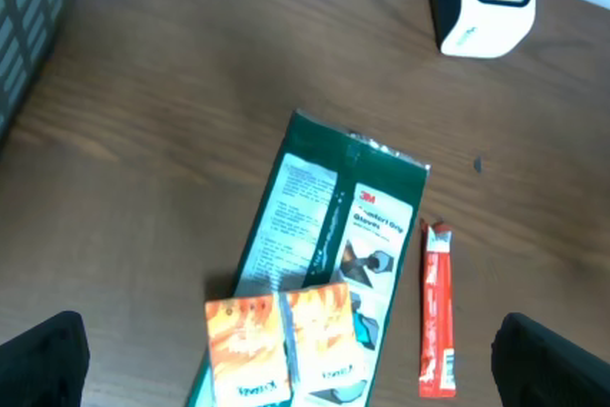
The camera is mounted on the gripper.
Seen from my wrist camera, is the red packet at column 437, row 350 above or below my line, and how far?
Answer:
Down: 23.9 centimeters.
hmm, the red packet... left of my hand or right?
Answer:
Right.
